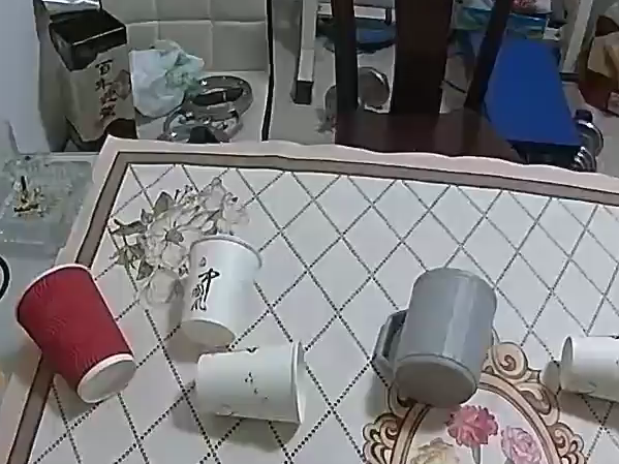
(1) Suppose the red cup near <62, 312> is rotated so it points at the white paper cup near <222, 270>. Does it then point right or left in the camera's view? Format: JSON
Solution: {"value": "right"}
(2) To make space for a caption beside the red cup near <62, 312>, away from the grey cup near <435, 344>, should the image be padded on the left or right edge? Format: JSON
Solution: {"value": "left"}
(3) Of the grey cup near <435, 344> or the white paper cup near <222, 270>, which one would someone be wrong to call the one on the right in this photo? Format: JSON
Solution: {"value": "the white paper cup"}
